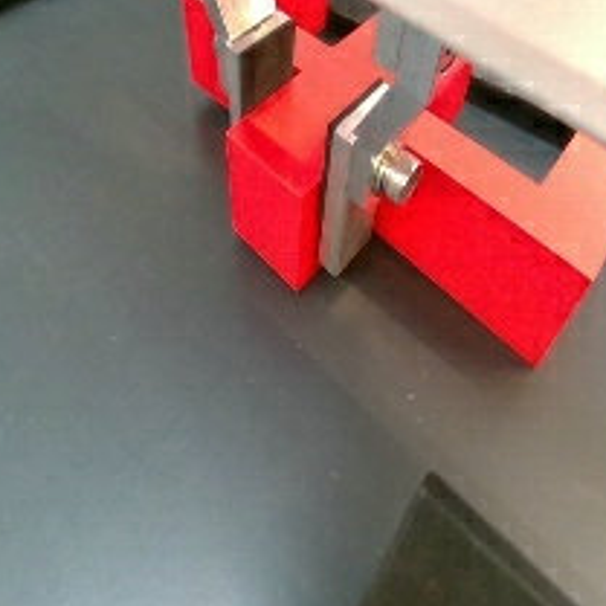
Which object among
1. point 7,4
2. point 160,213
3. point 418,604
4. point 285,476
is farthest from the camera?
point 7,4

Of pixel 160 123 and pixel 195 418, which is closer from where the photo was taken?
pixel 195 418

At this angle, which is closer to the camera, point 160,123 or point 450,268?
point 450,268

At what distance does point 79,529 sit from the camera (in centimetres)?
10.5

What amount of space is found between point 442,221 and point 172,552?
0.107m

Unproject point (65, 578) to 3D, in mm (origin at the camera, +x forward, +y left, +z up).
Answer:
(99, 54, -47)

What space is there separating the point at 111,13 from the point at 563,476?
0.837 feet

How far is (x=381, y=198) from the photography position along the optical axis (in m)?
0.149

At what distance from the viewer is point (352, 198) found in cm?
13.0

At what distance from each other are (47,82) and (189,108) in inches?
2.76

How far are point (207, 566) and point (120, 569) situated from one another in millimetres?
20

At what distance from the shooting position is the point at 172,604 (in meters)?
0.099

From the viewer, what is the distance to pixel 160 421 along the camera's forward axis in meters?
0.120

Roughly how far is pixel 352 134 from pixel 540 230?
0.057 meters

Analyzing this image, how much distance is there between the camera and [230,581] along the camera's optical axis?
0.102 metres

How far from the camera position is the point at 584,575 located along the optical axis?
109 millimetres

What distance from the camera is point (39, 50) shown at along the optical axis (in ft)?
0.700

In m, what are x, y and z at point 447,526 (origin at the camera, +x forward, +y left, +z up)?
(0.074, -0.023, -0.027)

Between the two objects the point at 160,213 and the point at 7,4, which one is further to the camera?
the point at 7,4

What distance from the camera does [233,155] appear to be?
0.147 meters

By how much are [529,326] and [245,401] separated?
3.19 inches

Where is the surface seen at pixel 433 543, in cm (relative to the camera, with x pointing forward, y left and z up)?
(7.5, -2.1, -2.9)

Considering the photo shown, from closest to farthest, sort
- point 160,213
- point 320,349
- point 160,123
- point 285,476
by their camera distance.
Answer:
point 285,476
point 320,349
point 160,213
point 160,123
